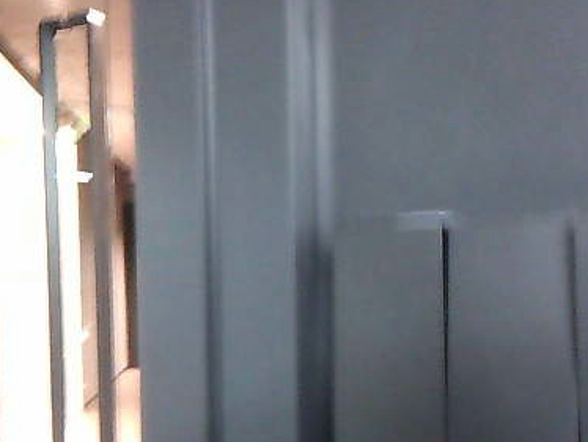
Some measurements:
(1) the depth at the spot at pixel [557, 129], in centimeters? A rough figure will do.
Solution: 17 centimeters or so.
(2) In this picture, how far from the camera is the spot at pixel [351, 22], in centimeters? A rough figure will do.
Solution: The camera is 20 centimeters from the spot at pixel [351, 22].
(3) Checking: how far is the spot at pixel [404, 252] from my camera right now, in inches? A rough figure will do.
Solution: 7 inches, roughly.
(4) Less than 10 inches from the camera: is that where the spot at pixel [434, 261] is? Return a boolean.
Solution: True
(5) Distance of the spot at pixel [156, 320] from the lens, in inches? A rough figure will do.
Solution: Looks like 8 inches.
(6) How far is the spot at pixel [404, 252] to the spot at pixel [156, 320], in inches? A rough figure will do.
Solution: Looks like 3 inches.
